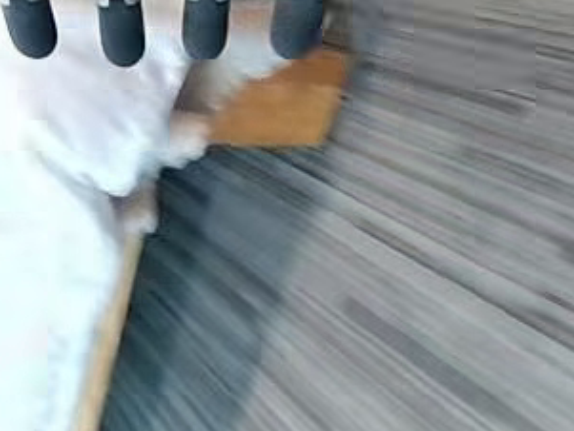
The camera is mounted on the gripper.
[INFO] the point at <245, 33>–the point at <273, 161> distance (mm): 313
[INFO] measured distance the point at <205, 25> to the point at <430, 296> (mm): 664
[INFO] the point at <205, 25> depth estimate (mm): 151
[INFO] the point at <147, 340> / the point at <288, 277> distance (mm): 380
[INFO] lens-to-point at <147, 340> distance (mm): 1140
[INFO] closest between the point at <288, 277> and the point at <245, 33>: point at <245, 33>
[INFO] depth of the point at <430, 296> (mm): 775
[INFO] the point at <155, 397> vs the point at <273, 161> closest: point at <273, 161>
